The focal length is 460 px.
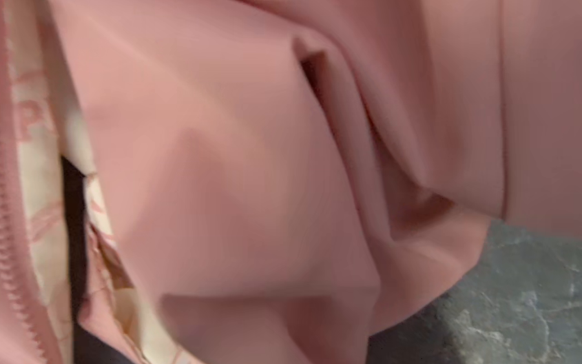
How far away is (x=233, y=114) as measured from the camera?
0.112m

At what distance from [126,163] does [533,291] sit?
0.150 meters

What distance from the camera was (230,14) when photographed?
0.341 feet

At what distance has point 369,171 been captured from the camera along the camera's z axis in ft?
0.414

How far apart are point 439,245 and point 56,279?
0.434 ft

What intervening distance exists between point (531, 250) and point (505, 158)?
0.056 meters

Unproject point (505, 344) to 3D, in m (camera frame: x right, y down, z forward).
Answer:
(0.084, 0.058, 0.180)

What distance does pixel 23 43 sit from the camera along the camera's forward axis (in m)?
0.137

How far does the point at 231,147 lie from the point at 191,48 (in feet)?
0.078

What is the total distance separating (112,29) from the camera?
4.43 inches

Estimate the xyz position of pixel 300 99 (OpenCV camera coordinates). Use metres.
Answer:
(0.003, -0.019, 0.109)

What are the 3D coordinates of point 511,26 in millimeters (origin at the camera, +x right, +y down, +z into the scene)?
(59, -39, 119)

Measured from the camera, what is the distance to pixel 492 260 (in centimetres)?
17.6

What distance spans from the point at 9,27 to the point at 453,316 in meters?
0.177

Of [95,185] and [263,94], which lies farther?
[95,185]

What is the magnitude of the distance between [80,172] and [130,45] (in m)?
0.073

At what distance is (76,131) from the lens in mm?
155

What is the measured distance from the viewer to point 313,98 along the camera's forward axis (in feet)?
0.365

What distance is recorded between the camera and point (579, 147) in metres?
0.125
